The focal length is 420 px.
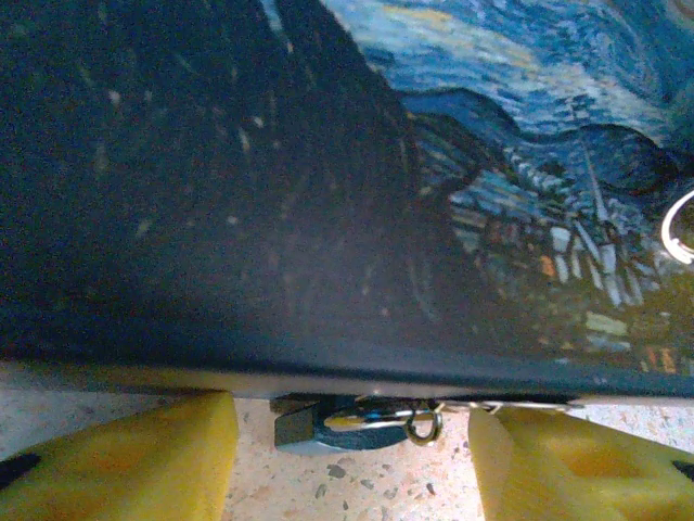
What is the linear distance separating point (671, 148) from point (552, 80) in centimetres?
3.3

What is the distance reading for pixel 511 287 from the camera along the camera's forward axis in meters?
0.047

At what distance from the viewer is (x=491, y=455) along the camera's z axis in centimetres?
8.1

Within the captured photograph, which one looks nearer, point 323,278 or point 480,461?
point 323,278

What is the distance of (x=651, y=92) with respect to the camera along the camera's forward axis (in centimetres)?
8.3

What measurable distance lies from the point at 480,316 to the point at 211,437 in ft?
0.194

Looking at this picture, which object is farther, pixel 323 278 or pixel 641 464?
pixel 641 464

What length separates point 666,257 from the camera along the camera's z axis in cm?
6.4

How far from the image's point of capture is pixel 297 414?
0.090 m

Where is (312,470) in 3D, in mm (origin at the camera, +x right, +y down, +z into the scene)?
(-8, 51, 103)

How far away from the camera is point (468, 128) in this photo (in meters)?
0.052

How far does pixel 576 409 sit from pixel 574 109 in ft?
0.406

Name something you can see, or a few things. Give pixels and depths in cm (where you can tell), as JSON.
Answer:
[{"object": "padlock", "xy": [345, 426], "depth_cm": 8.0}, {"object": "small ring", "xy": [423, 426]}, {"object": "painted tin", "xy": [325, 197]}]

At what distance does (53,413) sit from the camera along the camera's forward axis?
0.275ft

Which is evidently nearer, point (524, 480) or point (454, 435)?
point (524, 480)

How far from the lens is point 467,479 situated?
12.2cm

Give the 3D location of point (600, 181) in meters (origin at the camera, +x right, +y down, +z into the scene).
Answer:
(0.038, -0.012, 0.062)
